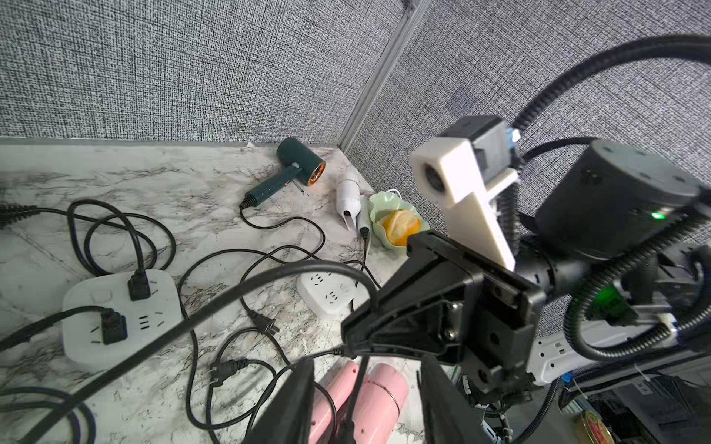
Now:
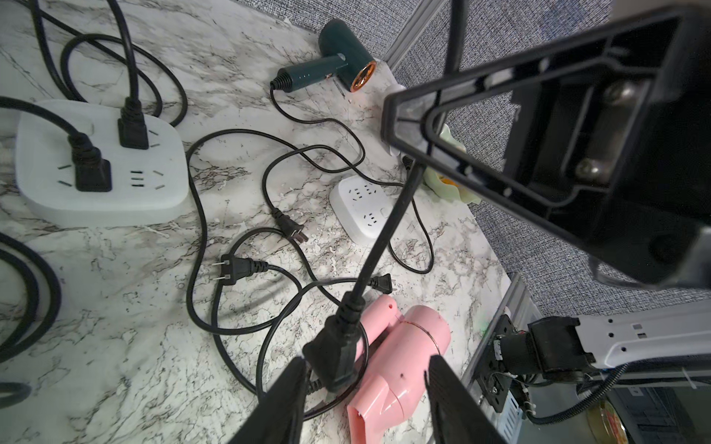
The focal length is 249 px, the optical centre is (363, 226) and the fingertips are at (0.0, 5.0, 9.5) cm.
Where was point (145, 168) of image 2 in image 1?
[149, 312]
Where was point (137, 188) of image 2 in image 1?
[144, 330]
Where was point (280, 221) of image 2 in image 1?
[256, 320]
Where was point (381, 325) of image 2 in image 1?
[346, 390]
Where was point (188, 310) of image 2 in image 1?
[188, 415]
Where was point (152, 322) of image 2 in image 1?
[161, 432]
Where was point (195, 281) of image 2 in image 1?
[191, 389]
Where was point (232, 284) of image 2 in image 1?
[220, 385]
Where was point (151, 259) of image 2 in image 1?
[157, 380]
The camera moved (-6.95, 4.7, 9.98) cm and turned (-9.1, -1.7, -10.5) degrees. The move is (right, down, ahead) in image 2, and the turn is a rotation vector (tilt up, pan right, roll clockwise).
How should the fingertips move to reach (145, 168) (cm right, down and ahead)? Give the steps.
Same point in image 1: (149, 312)
Lens distortion: small, but non-square pixels can throw off triangulation
Depth by eye ≈ 21.2 cm
Right of the camera ≈ -18.7 cm
Down from the camera ≈ -4.6 cm
Offset = (right, down, depth) − fingertips = (-18.7, -4.6, 21.2) − (0.0, 5.0, 9.5) = (-18.7, -9.6, 11.7) cm
Would closing now pinch that exact spot? no
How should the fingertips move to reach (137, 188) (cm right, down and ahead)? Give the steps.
Same point in image 1: (144, 330)
Lens distortion: small, but non-square pixels can throw off triangulation
Depth by eye ≈ 20.2 cm
Right of the camera ≈ -18.4 cm
Down from the camera ≈ -2.9 cm
Offset = (right, down, depth) − fingertips = (-18.4, -2.9, 20.2) − (0.0, 5.0, 9.5) = (-18.4, -7.9, 10.7) cm
Would closing now pinch that exact spot? no
